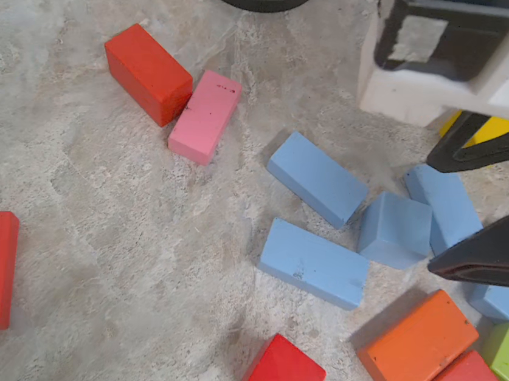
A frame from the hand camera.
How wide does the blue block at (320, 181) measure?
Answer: about 0.030 metres
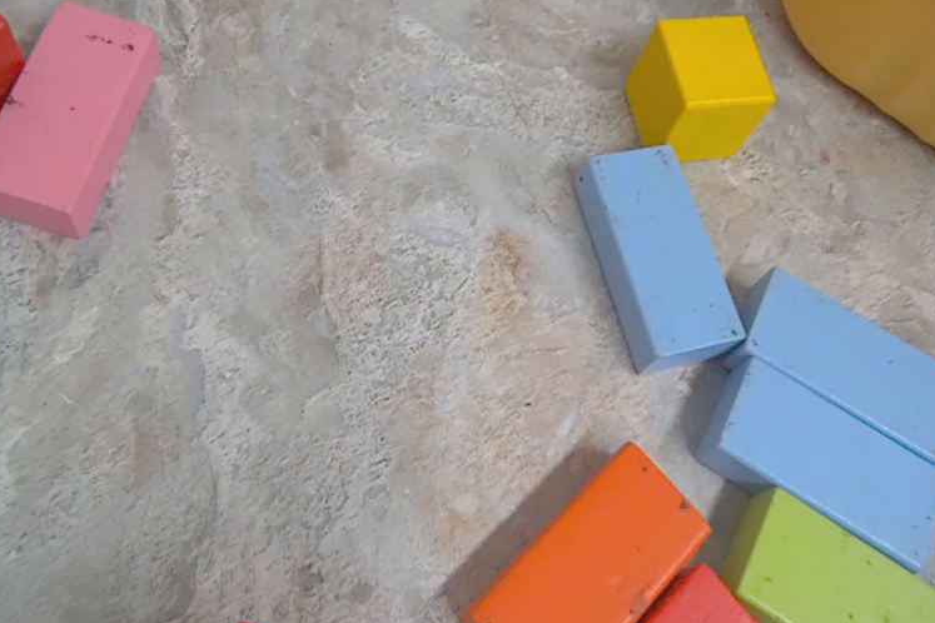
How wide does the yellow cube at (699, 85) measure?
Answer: about 0.040 metres
